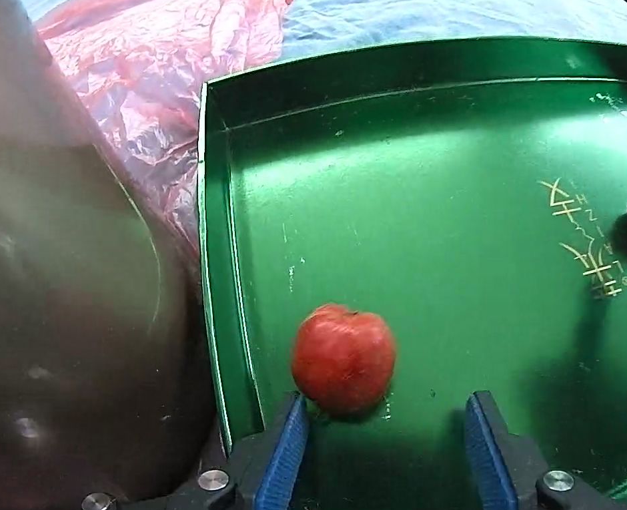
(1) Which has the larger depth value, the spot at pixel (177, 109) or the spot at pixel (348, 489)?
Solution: spot at pixel (177, 109)
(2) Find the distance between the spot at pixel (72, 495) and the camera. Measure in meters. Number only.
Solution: 0.092
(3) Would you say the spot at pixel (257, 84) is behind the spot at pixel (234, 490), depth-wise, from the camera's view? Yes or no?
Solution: yes
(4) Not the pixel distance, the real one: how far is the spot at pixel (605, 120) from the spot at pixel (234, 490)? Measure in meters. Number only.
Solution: 0.243
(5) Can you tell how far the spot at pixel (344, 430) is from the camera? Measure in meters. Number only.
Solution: 0.124
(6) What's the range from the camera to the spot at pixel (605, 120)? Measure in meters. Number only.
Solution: 0.179
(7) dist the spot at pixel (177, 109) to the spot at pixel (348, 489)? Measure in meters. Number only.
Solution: 0.194
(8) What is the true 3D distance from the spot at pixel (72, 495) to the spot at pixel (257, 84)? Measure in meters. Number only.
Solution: 0.186
